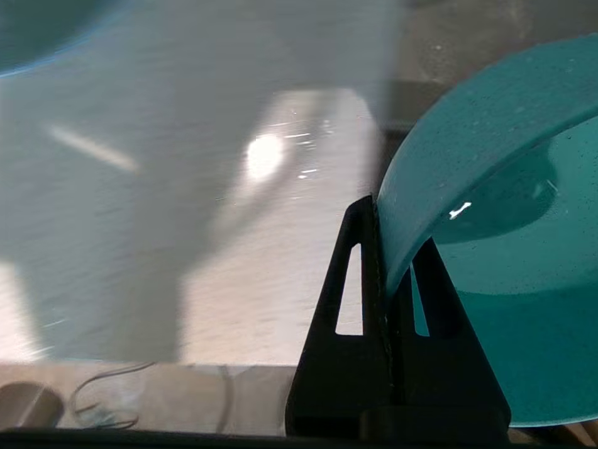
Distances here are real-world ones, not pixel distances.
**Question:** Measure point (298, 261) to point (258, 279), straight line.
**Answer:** The distance is about 2.7 cm.

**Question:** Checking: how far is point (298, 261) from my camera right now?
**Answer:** Estimated at 25.8 cm.

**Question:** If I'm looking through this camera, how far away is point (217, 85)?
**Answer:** Its depth is about 22.6 cm.

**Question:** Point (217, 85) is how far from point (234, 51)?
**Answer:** Looks like 2.0 cm.

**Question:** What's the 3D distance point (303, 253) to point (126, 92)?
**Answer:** That's roughly 13.3 cm.

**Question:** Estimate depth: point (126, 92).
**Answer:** Its depth is about 22.7 cm.

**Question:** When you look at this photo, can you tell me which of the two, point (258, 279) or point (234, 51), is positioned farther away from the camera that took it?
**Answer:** Point (258, 279), it's more distant.

